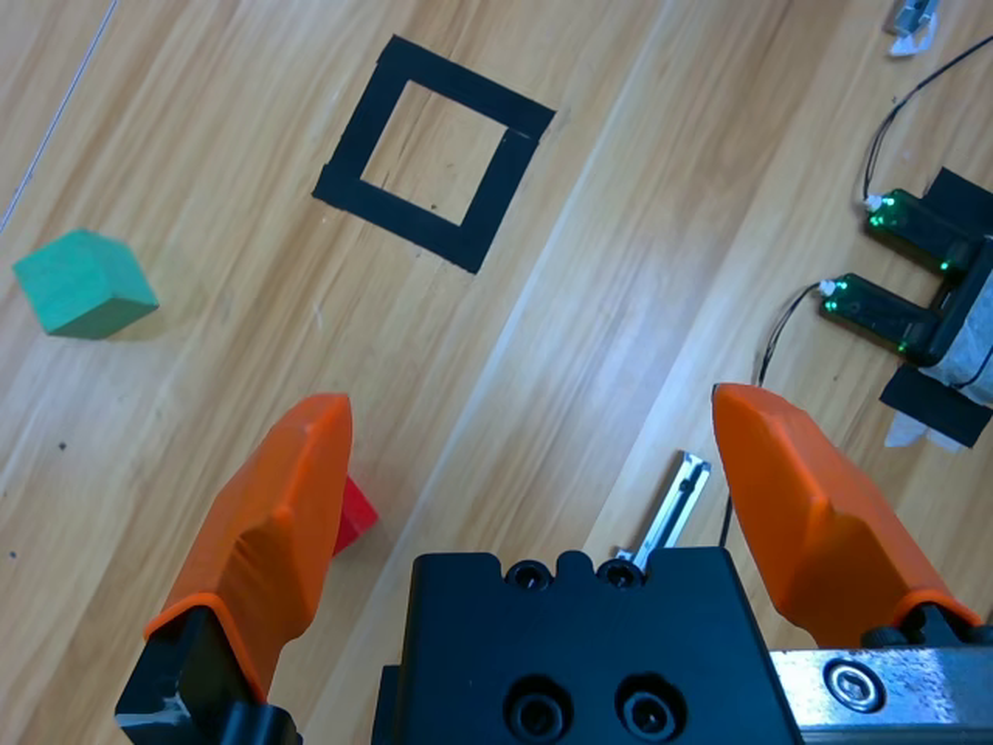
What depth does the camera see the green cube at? Somewhere near 30.1 centimetres.
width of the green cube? My estimate is 5.5 centimetres.
